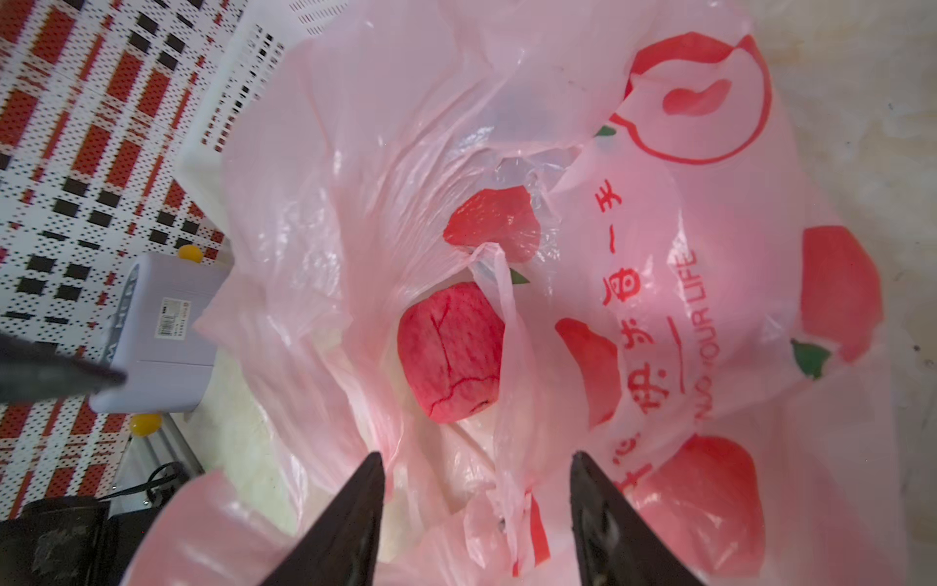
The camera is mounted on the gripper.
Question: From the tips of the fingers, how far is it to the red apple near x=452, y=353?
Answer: 8.6 centimetres

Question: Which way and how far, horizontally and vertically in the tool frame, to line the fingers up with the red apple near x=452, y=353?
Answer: left: 1.0 centimetres, down: 2.0 centimetres

